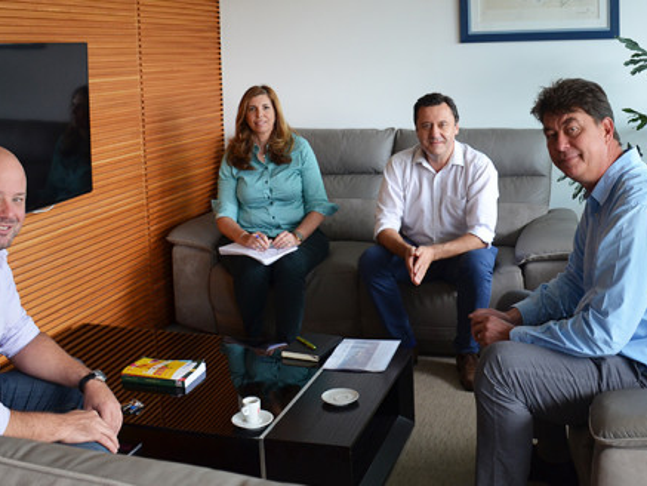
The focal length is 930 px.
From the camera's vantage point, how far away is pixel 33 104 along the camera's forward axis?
3339mm

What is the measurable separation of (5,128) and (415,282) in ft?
5.10

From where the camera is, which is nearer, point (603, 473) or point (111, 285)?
point (603, 473)

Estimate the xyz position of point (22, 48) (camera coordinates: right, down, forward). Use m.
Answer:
(-1.05, -0.68, 3.28)

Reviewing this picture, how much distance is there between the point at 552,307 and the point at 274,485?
1835mm

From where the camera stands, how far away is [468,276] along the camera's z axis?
11.7 ft

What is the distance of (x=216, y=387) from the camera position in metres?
2.75

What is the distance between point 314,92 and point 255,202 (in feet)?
3.60

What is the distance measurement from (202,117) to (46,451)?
3.86 m

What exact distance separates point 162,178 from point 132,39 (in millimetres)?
657

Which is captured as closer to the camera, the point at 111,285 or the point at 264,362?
the point at 264,362

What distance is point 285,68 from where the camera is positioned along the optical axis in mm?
4982

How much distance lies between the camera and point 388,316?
3.66 metres

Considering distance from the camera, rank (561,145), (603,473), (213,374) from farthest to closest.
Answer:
(213,374) > (561,145) > (603,473)

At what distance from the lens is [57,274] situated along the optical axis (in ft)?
11.9

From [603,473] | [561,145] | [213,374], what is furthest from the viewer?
[213,374]

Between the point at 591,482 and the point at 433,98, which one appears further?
the point at 433,98

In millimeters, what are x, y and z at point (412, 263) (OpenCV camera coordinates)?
(335, 75, 3511)

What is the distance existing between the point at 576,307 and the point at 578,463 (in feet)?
1.56

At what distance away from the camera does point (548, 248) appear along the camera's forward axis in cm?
367

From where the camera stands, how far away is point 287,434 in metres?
2.40

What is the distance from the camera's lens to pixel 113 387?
2.79 meters

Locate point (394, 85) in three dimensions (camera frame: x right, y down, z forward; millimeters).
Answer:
(367, -814, 4810)
